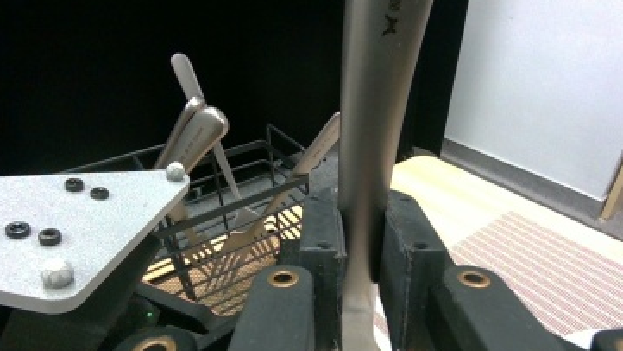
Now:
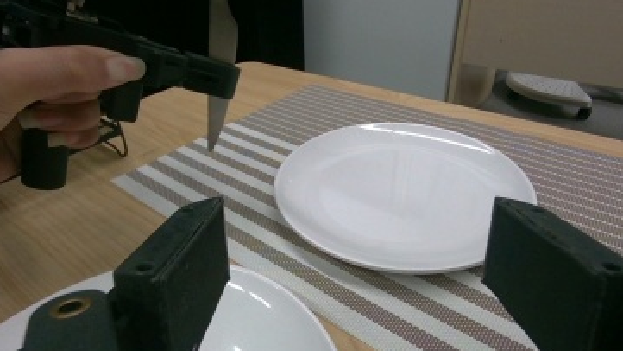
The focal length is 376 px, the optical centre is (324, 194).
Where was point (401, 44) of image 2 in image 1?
[566, 108]
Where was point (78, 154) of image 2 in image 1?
hidden
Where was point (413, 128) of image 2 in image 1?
out of view
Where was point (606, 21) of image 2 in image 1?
out of view
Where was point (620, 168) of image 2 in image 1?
out of view
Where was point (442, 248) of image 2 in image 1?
out of view
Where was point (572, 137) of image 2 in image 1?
out of view
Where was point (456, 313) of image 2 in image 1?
out of view
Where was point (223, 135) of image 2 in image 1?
hidden
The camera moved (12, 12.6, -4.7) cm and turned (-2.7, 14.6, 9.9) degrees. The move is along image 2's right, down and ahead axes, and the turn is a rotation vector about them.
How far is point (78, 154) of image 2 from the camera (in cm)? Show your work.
Same point in image 1: hidden, so can't triangulate
Depth ≈ 39.5 cm
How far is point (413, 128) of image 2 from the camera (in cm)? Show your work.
Same point in image 1: out of view, so can't triangulate
Depth ≈ 37.4 cm
